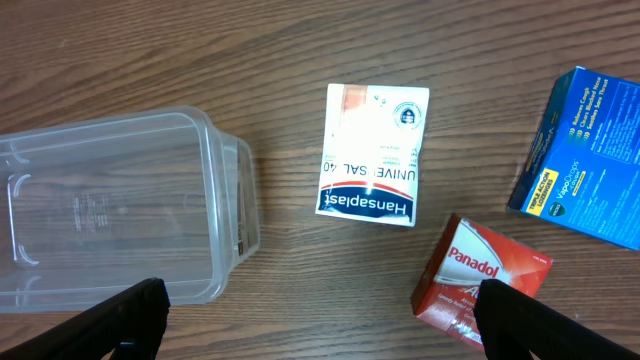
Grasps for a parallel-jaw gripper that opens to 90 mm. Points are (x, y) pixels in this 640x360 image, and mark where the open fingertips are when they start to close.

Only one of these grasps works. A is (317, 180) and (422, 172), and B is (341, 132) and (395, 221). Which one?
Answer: A

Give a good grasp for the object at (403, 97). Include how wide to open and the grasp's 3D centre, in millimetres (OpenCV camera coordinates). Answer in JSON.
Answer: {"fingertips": [[319, 151], [424, 160]], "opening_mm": 90, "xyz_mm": [46, -20, 280]}

